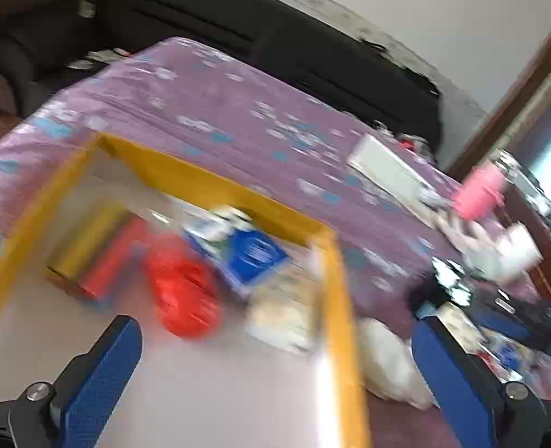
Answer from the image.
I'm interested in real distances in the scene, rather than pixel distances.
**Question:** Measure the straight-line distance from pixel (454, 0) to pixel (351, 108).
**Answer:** 894 millimetres

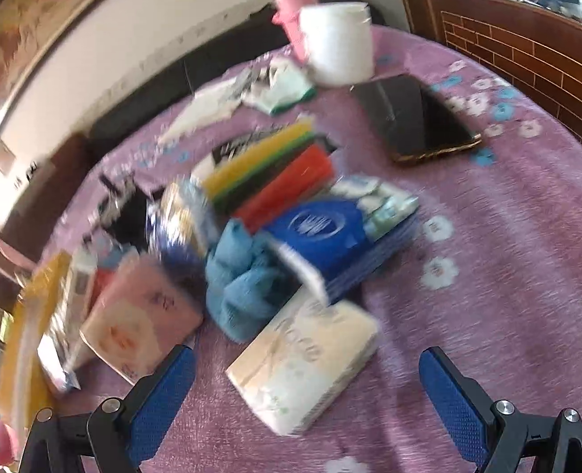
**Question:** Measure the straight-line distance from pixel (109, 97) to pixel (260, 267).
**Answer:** 1998 millimetres

